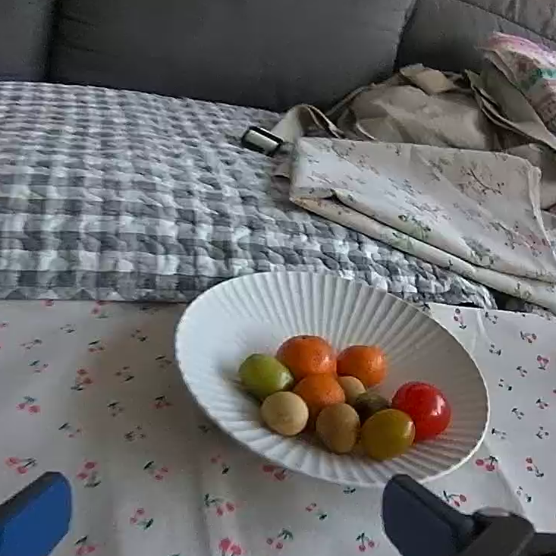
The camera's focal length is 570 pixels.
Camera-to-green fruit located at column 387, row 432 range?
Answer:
~307mm.
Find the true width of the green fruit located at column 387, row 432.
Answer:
~32mm.
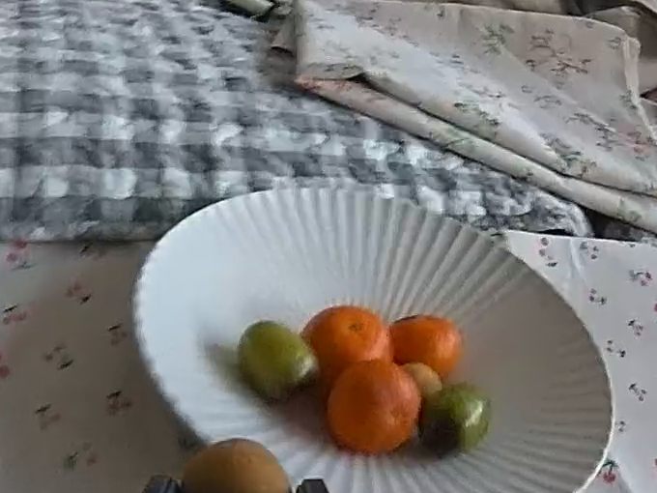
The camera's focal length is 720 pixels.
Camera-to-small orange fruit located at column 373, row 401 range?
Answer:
~268mm.
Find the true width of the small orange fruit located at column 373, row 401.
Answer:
~37mm.
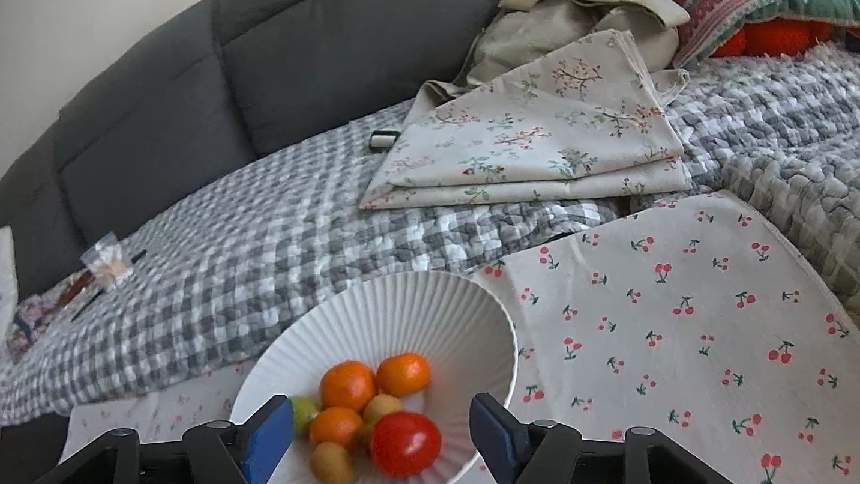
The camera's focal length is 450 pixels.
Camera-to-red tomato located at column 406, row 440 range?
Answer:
~225mm.
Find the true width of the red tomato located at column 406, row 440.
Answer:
~38mm.
